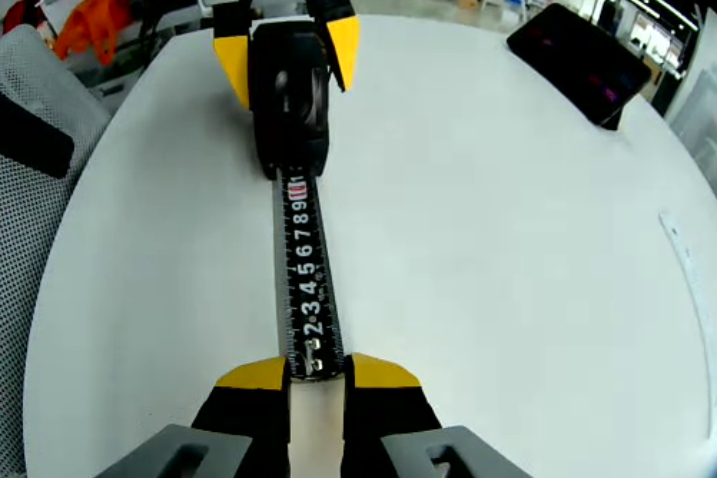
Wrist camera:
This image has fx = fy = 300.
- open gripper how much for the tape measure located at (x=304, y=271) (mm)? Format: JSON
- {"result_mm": 24}
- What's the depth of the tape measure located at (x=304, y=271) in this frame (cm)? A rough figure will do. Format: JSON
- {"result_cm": 14}
